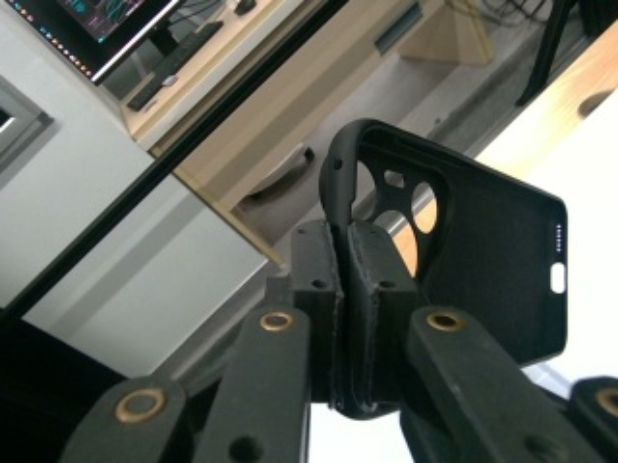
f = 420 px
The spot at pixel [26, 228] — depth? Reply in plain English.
The spot at pixel [26, 228] is at a depth of 46.9 in.

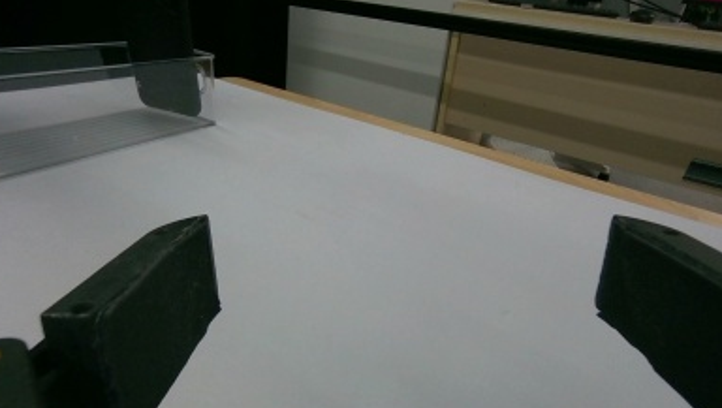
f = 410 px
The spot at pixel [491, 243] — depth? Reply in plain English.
The spot at pixel [491, 243] is at a depth of 11.2 in.

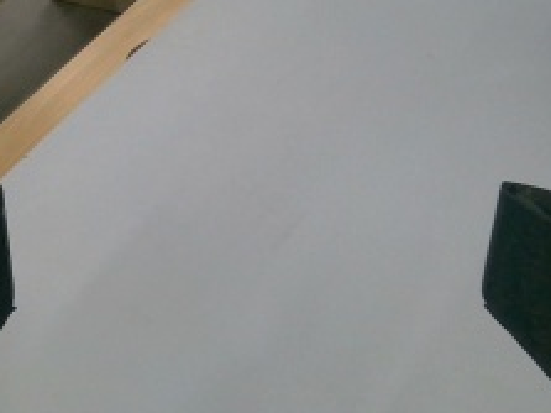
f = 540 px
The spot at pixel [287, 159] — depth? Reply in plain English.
The spot at pixel [287, 159] is at a depth of 12.5 in.

